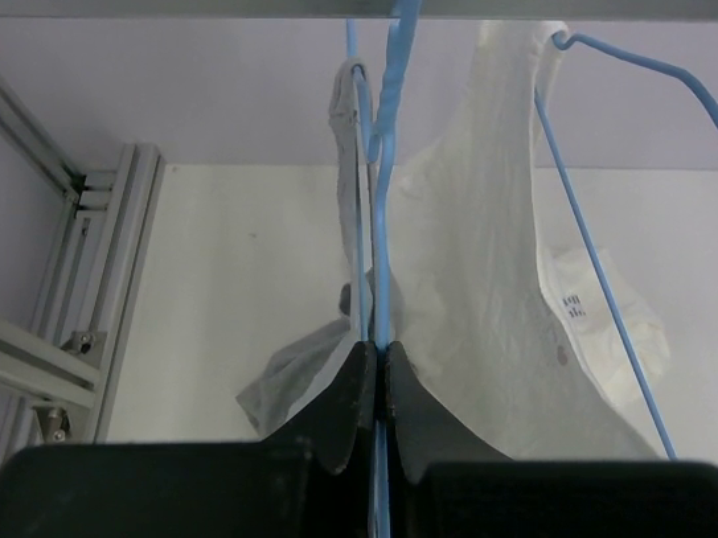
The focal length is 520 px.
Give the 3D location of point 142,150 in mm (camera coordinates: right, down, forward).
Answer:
(-266, -146, 646)

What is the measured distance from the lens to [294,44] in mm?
510

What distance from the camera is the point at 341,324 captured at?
582 millimetres

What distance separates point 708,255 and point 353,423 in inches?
26.87

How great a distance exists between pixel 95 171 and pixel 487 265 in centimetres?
54.7

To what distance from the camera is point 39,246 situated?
645 millimetres

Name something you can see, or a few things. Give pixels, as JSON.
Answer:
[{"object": "hanger", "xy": [392, 93]}]

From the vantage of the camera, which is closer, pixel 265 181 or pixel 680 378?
pixel 680 378

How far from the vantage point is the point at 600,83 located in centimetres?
54.5

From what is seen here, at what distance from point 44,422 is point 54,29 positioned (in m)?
0.368

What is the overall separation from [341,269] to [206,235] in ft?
0.559

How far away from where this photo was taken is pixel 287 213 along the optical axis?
0.646m

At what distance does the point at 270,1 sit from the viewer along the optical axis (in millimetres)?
112

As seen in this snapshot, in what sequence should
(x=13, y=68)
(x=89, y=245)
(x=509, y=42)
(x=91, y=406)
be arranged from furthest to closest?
1. (x=89, y=245)
2. (x=13, y=68)
3. (x=91, y=406)
4. (x=509, y=42)

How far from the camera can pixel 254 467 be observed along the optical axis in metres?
0.033

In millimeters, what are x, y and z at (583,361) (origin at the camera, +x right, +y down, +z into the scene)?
(131, 54, 293)

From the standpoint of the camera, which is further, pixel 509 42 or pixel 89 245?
pixel 89 245

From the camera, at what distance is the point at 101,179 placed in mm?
688
